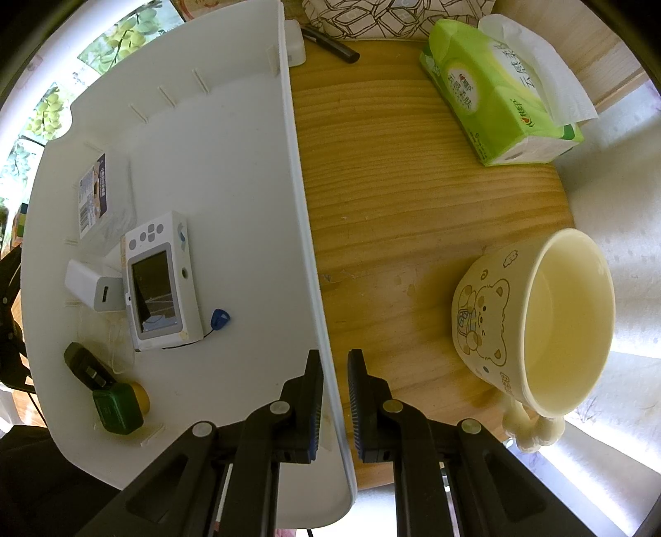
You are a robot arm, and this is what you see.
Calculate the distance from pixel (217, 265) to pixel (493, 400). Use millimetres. 332 millimetres.
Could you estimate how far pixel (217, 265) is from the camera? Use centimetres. 23.3 centimetres.
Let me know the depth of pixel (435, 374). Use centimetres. 23.2 centimetres.
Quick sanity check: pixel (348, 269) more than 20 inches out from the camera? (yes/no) No.
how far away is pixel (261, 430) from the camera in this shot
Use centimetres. 6.6 centimetres.
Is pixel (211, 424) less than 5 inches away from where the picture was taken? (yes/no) Yes.
